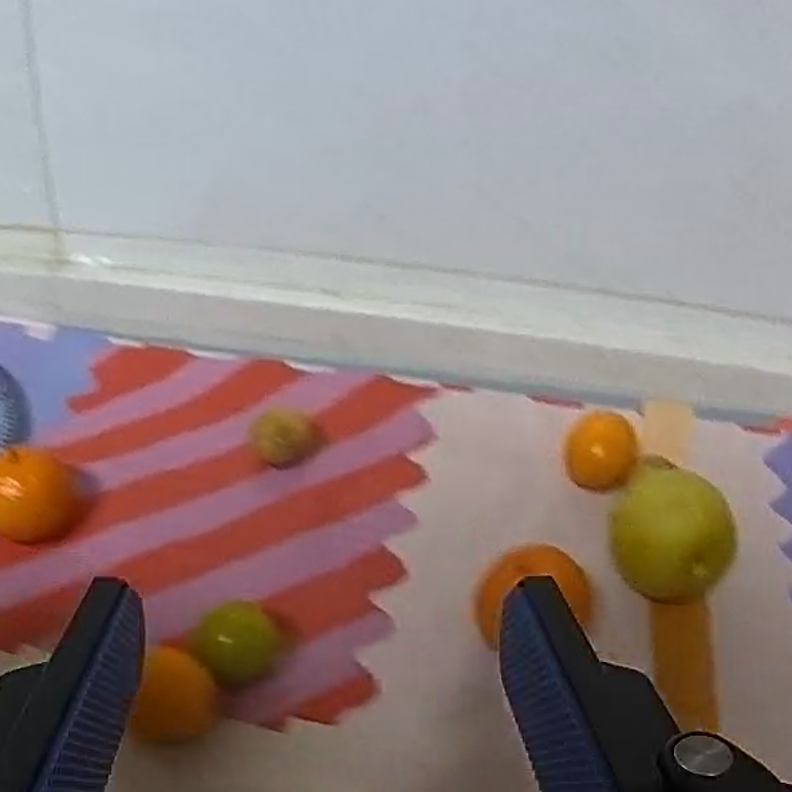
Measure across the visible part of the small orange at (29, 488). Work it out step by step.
Physical size ≈ 3.9 cm
Edge pixels: (29, 446), (29, 543)
Size in the image = 543 - 446 = 97 px
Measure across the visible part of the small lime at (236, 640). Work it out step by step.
Physical size ≈ 2.8 cm
Edge pixels: (208, 612), (268, 672)
Size in the image = sqrt((268 - 208)^2 + (672 - 612)^2) = 85 px
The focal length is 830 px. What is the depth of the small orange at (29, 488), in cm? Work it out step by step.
Depth = focal length * physical size / size in the image = 830 * 3.9 / 97 = 33.4 cm
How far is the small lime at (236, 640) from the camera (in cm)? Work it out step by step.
Depth = focal length * physical size / size in the image = 830 * 2.8 / 85 = 27.3 cm
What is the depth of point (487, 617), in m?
0.273
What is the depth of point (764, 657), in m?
0.268
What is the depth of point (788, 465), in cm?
34.8
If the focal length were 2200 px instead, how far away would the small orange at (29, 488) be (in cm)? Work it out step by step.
Depth = focal length * physical size / size in the image = 2200 * 3.9 / 97 = 88.5 cm
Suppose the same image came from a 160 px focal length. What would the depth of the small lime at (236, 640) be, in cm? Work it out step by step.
Depth = focal length * physical size / size in the image = 160 * 2.8 / 85 = 5.3 cm
